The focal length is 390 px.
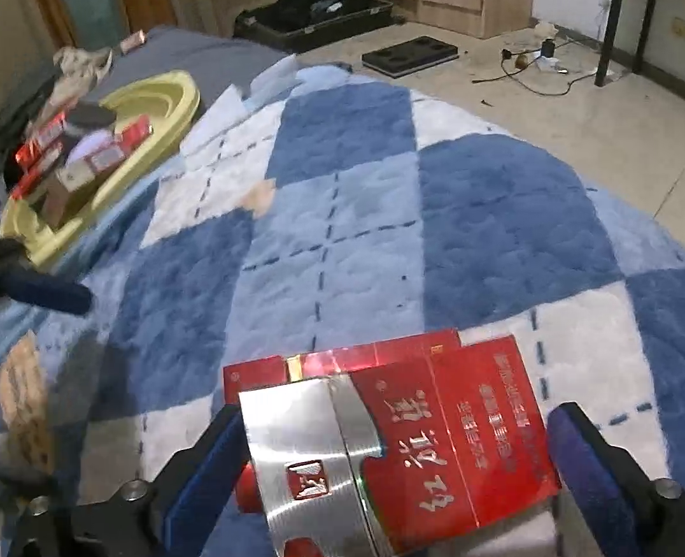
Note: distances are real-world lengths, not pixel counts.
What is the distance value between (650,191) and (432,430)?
1051mm

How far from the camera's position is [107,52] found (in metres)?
0.622

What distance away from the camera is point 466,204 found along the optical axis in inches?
8.03

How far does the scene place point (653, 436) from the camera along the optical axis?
11.3cm

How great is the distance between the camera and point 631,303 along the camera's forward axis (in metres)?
0.146

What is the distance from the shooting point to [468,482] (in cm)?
9.6

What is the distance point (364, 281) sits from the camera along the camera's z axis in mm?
190

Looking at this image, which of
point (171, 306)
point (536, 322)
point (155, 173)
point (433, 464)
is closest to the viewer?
point (433, 464)

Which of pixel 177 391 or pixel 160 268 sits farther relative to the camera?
pixel 160 268

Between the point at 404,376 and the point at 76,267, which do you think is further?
the point at 76,267

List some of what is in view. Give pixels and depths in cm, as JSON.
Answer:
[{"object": "wider red box", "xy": [475, 436], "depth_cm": 10.3}, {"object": "silver-and-red box", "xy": [316, 475], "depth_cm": 10.0}, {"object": "checked blue-and-white blanket", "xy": [445, 218], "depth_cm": 20.1}]

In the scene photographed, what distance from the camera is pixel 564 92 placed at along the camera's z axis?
1.069 m

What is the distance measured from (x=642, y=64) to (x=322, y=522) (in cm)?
184.2

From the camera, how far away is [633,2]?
976 mm

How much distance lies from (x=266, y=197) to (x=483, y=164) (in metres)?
0.134

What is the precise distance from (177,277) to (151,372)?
6.0 centimetres

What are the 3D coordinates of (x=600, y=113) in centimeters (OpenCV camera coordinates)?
(78.8, -53.1, 98.8)

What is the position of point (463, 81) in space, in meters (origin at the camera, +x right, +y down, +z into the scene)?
(0.376, -0.647, 1.150)
